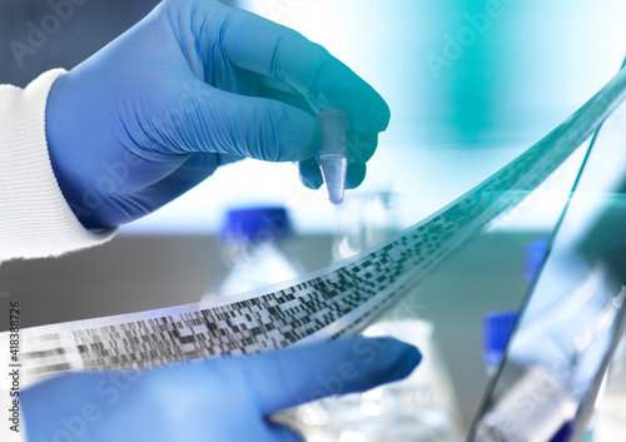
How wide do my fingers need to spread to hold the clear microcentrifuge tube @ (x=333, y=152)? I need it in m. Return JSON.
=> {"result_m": 0.011}
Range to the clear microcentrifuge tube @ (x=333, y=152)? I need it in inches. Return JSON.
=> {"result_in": 13.6}
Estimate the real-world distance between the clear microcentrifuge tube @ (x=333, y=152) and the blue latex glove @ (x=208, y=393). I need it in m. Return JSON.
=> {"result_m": 0.114}
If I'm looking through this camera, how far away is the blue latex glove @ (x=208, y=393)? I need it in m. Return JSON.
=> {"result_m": 0.362}
